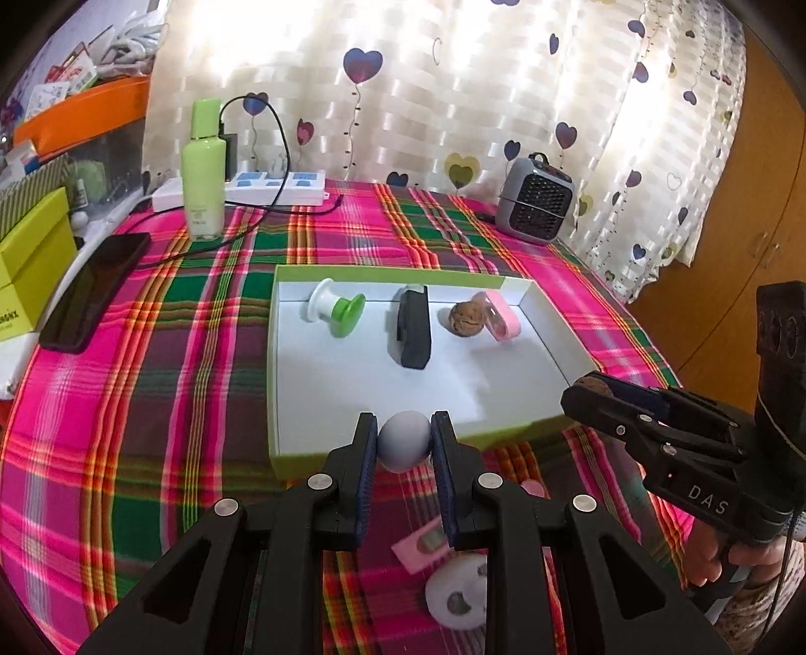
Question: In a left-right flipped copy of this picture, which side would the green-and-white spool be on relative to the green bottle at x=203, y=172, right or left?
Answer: left

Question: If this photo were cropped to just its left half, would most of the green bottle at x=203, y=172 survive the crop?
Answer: yes

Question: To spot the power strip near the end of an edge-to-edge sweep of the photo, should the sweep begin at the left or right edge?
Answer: right

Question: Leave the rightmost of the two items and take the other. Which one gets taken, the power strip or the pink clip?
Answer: the power strip

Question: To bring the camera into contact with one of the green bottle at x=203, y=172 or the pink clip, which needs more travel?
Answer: the green bottle

